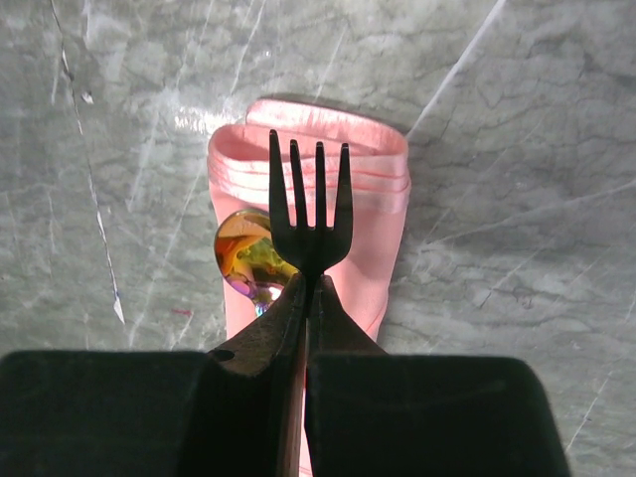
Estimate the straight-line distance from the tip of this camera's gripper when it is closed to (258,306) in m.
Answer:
0.06

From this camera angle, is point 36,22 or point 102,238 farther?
point 102,238

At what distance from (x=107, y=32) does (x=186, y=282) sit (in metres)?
0.13

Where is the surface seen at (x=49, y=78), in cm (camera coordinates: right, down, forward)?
(-13.5, -7.7, 18.8)

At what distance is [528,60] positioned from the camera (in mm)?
136

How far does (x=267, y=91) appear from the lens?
0.17m

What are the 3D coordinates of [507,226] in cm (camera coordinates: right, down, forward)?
(7.8, -0.4, 16.6)

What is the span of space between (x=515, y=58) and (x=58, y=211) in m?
0.25

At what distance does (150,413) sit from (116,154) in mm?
201

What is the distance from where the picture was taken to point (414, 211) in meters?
0.17

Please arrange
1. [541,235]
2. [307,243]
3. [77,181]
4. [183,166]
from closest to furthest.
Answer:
[307,243]
[541,235]
[183,166]
[77,181]

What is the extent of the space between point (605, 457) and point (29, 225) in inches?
14.46

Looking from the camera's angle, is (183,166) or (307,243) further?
(183,166)

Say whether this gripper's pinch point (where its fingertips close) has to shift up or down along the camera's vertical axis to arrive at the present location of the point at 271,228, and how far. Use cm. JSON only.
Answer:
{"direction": "up", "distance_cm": 2.1}

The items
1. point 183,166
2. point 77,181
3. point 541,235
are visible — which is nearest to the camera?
point 541,235

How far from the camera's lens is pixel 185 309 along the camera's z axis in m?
0.24

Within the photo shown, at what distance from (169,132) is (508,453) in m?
0.19

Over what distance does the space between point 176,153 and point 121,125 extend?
1.21 inches

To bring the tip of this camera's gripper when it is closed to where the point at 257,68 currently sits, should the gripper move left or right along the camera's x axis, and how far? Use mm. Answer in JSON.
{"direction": "left", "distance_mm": 23}

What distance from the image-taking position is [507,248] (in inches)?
6.74

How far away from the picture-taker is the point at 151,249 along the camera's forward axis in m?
0.23

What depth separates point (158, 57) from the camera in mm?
169

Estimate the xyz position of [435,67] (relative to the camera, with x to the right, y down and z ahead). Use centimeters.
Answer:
(4.1, -6.3, 14.4)

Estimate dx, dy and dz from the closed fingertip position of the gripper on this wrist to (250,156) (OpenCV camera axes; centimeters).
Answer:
(-2.3, -4.9, 0.2)

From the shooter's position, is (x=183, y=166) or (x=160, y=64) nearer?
(x=160, y=64)

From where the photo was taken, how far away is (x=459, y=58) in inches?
5.55

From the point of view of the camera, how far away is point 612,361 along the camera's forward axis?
18.5cm
